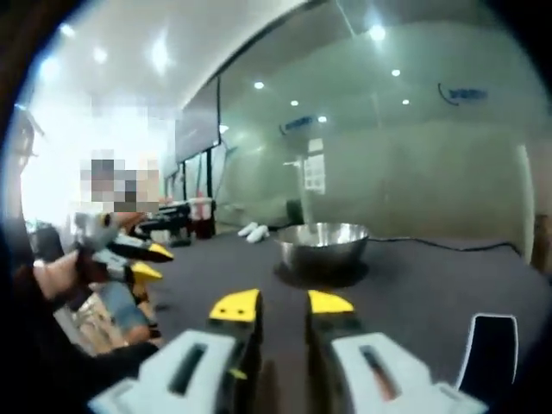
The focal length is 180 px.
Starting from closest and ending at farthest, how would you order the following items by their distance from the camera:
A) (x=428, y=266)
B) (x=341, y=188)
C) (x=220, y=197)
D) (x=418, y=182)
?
(x=428, y=266)
(x=418, y=182)
(x=341, y=188)
(x=220, y=197)

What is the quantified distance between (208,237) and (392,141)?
34.02 inches

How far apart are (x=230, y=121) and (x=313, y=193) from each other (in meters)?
0.968

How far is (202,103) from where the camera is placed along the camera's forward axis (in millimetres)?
777

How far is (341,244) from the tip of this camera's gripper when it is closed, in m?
0.161

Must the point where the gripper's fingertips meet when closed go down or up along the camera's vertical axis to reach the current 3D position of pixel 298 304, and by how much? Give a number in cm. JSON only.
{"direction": "down", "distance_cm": 9.3}

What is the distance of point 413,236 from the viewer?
0.545 meters

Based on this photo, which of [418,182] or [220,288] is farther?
[418,182]

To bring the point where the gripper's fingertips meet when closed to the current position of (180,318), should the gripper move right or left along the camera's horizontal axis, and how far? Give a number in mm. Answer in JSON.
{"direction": "left", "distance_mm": 165}

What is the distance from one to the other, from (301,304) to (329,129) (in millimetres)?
738

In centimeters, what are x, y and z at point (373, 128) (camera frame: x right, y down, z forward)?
(35.6, -32.7, 61.1)

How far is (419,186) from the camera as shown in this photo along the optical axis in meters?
0.522

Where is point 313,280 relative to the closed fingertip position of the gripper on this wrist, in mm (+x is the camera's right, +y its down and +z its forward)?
(46, 86, 211)

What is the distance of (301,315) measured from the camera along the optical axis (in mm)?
227

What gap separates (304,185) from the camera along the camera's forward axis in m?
0.892

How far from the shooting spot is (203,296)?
0.904 ft

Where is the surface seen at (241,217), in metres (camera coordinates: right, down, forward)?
(-0.319, 0.058, 1.299)

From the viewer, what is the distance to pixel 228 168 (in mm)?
1360

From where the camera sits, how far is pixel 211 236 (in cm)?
79.4

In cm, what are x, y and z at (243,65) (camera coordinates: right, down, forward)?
(-34.7, -122.2, 114.2)

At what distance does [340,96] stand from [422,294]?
810mm

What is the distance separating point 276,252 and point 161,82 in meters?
2.665

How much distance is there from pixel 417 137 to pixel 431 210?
0.894 feet

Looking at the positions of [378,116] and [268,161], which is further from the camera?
[268,161]

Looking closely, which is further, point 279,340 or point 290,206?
point 290,206

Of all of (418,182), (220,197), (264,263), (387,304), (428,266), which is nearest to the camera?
(387,304)

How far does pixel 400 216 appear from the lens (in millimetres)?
587
